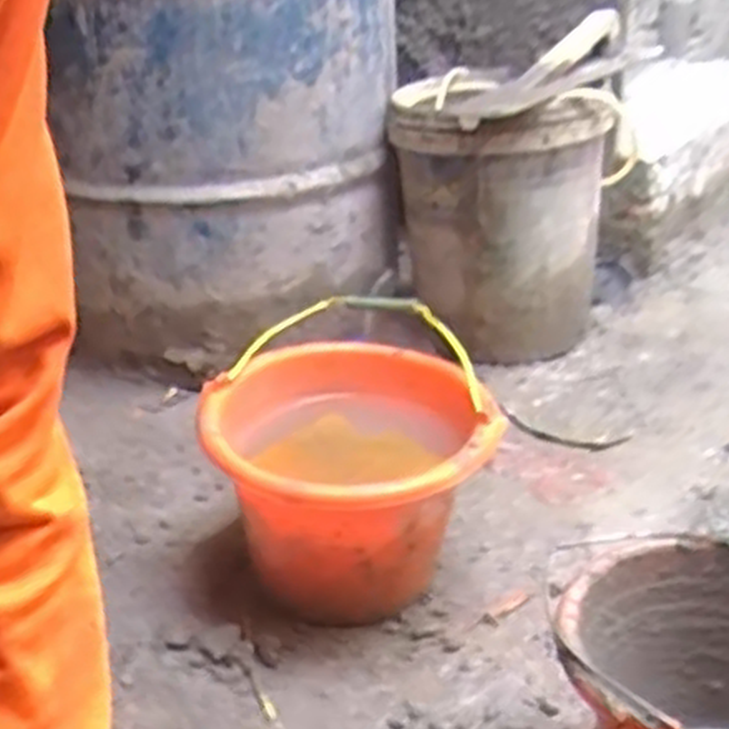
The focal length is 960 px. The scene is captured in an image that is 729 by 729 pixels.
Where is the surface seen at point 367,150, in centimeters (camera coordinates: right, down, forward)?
(0.4, -30.0, 138.1)

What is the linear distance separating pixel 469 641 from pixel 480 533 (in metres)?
0.172

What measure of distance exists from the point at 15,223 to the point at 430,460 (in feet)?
2.371

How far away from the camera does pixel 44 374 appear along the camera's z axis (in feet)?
0.959

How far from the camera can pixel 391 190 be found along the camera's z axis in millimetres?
1488

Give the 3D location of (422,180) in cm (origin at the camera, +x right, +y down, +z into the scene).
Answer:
(7.9, -25.2, 134.4)

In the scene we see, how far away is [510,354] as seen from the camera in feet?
4.411

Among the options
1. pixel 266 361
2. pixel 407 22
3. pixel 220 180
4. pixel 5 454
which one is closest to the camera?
pixel 5 454

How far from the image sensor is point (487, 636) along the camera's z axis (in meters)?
0.897

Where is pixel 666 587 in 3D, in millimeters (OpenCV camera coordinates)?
(230, 169, 727)

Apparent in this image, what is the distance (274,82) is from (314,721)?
80.4 centimetres

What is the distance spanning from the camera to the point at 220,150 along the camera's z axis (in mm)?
1261

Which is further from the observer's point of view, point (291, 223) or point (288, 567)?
point (291, 223)

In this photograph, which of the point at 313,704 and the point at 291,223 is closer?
the point at 313,704

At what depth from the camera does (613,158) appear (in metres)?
1.412

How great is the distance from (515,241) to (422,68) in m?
0.434

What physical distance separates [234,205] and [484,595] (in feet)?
2.082

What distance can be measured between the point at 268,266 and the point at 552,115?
1.380 ft

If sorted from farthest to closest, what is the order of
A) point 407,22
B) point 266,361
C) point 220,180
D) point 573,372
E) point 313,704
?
point 407,22 > point 573,372 > point 220,180 > point 266,361 > point 313,704

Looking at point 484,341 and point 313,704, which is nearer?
point 313,704

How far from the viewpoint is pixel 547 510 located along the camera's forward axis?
1.079 meters

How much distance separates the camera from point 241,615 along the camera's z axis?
35.81 inches

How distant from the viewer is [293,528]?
0.825 metres
